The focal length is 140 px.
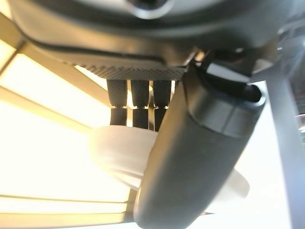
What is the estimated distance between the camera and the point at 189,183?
72 millimetres

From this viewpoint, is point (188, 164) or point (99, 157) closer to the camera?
point (188, 164)

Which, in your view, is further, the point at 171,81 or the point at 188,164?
the point at 171,81

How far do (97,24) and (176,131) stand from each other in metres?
0.05

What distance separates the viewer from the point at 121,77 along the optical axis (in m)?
0.09

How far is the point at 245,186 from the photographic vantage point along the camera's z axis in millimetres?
112

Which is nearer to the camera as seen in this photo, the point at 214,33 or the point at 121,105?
the point at 214,33

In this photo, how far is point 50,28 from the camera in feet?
0.17

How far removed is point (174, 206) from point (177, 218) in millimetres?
13

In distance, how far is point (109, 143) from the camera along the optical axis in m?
0.10

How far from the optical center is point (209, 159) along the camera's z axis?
0.210 feet

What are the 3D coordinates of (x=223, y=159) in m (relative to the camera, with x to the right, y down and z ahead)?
(0.029, 0.017, 0.064)

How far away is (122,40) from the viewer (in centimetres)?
5.4

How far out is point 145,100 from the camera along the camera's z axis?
0.456 feet

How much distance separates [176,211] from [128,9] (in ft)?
0.32

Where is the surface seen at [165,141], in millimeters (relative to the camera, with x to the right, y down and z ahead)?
(4, 9, 67)

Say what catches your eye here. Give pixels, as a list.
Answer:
- plate (114, 152)

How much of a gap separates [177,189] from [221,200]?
0.167 feet
